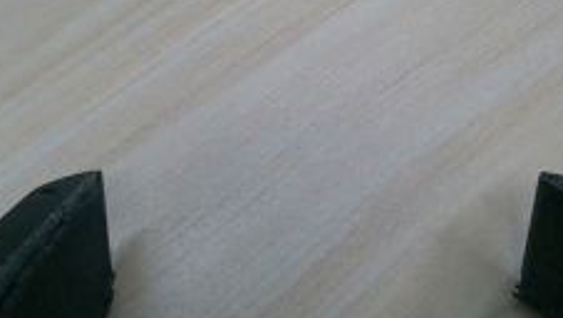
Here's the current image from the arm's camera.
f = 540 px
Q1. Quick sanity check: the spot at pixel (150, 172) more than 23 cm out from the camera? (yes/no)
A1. no

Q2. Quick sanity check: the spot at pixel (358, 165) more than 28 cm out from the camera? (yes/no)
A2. no

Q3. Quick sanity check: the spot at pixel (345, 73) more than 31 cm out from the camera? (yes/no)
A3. no

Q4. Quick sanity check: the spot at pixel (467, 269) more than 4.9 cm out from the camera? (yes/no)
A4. yes

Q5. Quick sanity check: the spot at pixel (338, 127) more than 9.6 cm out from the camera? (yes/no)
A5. yes

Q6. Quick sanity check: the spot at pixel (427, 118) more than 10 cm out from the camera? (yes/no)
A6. yes

